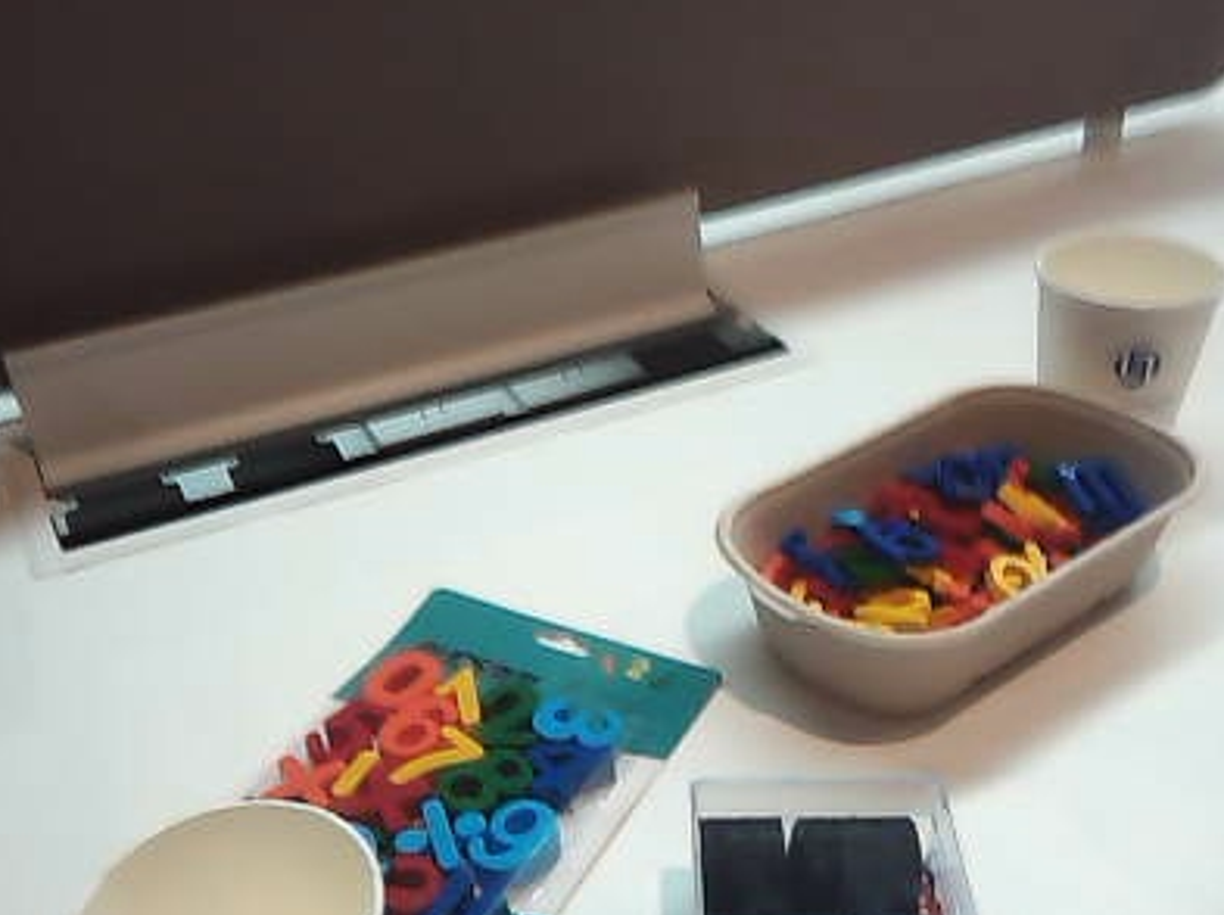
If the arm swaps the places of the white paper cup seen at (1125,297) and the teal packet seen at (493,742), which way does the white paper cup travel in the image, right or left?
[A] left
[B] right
[A]
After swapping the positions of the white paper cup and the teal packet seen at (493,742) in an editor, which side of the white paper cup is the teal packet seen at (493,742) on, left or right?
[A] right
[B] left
[A]
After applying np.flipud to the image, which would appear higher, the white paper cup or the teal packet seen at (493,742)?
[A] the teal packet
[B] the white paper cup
[A]
